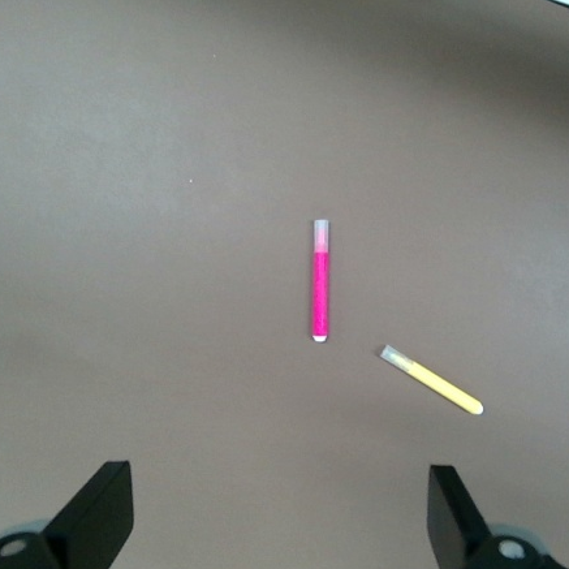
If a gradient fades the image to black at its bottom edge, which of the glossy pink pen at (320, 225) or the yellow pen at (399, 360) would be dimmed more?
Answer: the yellow pen
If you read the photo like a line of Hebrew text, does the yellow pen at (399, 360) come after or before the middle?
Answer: before
